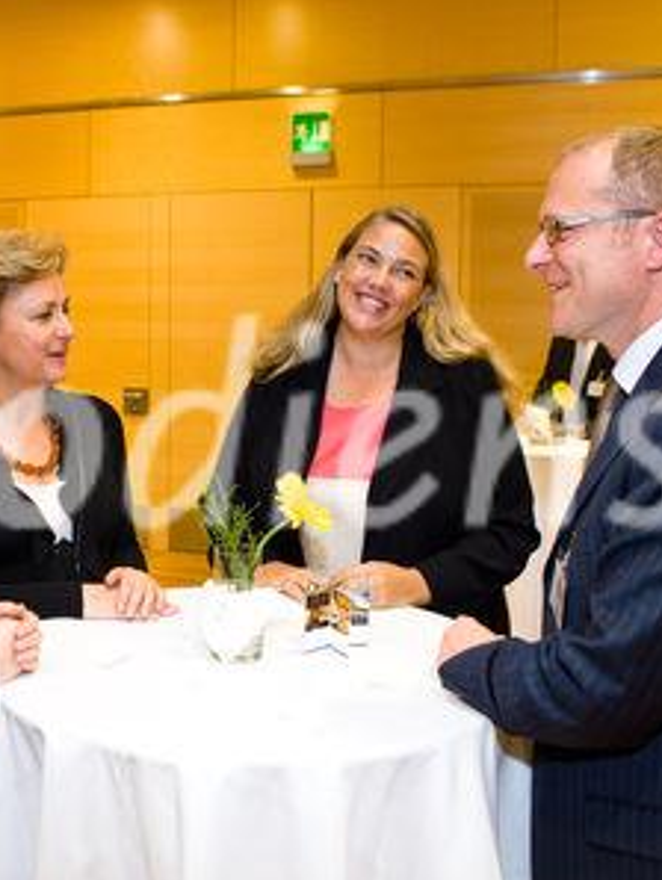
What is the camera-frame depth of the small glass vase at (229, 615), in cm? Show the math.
Edges: (233, 579), (233, 663)
True span across the line of sight ≈ 14.7 cm
Span in pixels = 663 − 579 = 84 px
Focal length ≈ 1000 px
Distance = focal length × true span ÷ span in pixels = 1000 × 14.7 ÷ 84 = 175.0 cm
